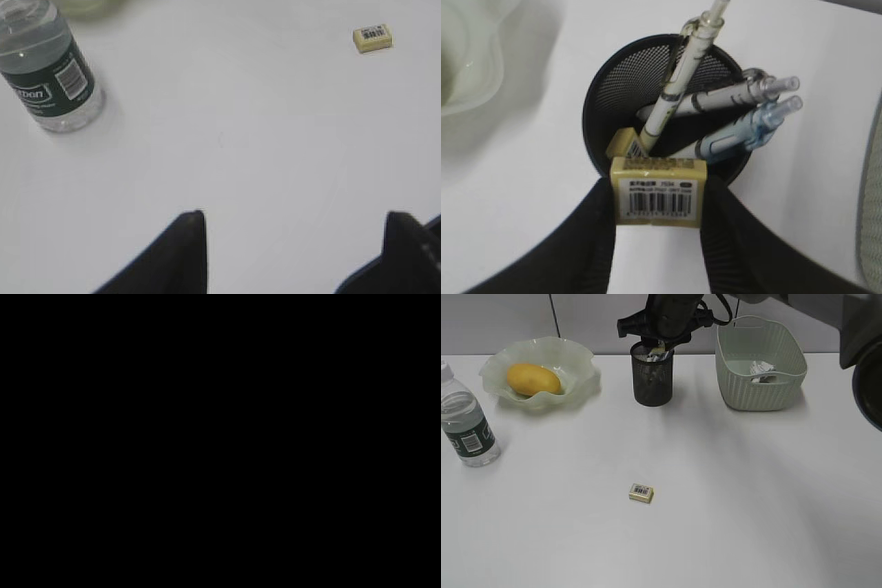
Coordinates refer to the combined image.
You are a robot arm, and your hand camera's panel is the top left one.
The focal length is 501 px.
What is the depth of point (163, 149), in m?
0.415
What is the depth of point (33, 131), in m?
0.432
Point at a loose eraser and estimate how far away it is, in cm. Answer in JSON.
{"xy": [374, 39], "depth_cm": 46.6}
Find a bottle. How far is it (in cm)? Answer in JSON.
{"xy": [38, 50], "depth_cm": 35.9}
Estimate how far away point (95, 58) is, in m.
0.483
